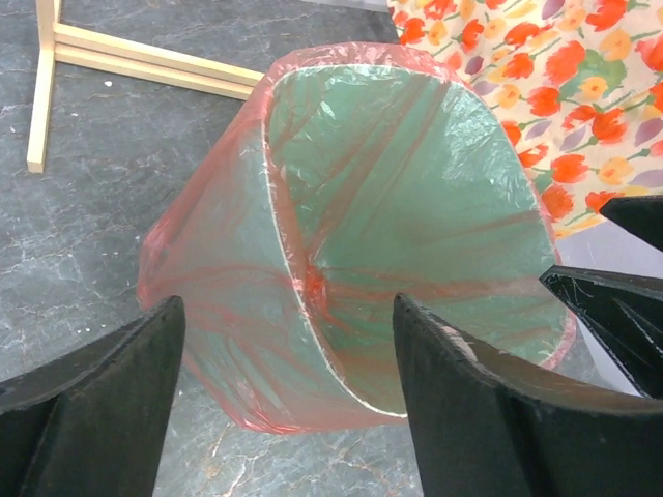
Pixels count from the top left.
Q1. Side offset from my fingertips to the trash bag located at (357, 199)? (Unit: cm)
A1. Right 6.2 centimeters

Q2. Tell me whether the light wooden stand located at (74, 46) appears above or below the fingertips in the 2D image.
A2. Above

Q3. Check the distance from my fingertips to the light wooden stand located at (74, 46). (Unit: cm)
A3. Roughly 43.8 centimeters

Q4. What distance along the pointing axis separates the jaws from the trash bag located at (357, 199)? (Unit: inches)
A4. Roughly 8.3 inches

